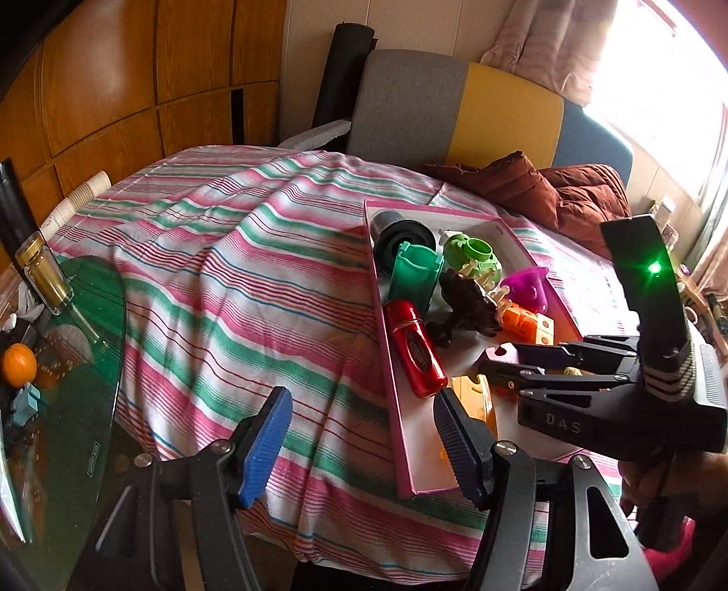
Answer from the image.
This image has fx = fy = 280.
Input: Is the point at 518,291 further back in the scene than the point at 442,228? Return a boolean.
Output: false
Input: What's the length of the vector from the point at 304,515 to the point at 518,291?
Output: The distance of the point at 304,515 from the point at 518,291 is about 10.0 inches.
Input: What is the distance between the camera and the point at 483,399?
Output: The point at 483,399 appears at a camera distance of 6.2 inches.
Input: How much depth separates the point at 281,280 from the point at 325,244?
Output: The camera's distance to the point at 325,244 is greater than its distance to the point at 281,280 by 1.6 inches.
